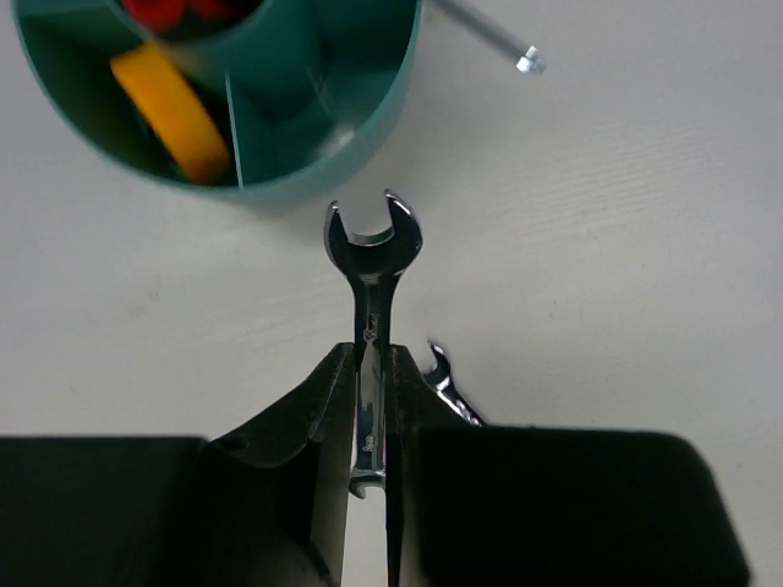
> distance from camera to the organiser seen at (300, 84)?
The camera is 21.1 centimeters from the organiser seen at (300, 84).
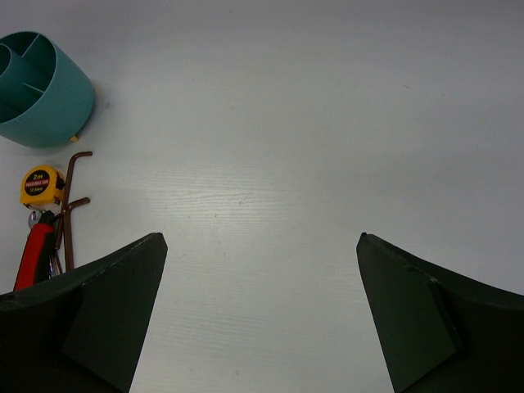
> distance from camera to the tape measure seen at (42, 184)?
The camera is 45.4 centimeters from the tape measure seen at (42, 184).
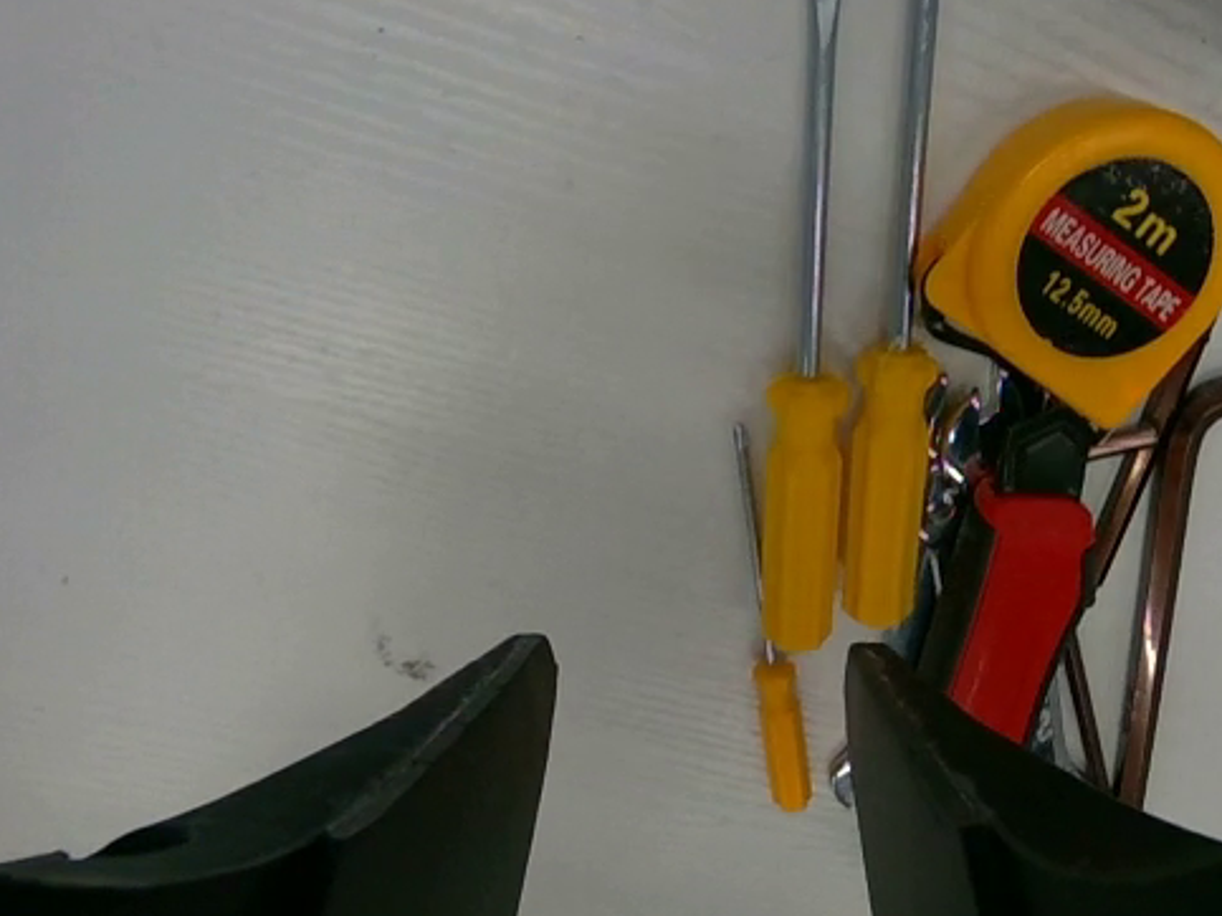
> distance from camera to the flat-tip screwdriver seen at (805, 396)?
The camera is 21.2 centimeters from the flat-tip screwdriver seen at (805, 396).
